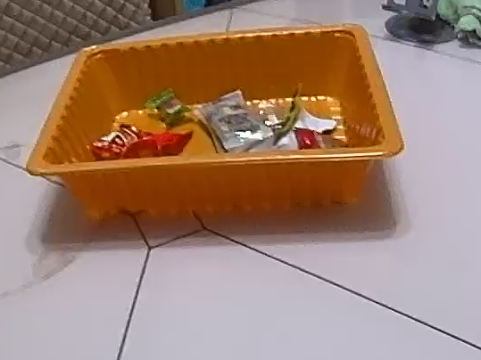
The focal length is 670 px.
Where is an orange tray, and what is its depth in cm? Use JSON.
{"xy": [322, 60], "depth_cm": 59.7}
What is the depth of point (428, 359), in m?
0.393
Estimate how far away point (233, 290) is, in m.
0.464
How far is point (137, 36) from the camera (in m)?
0.787
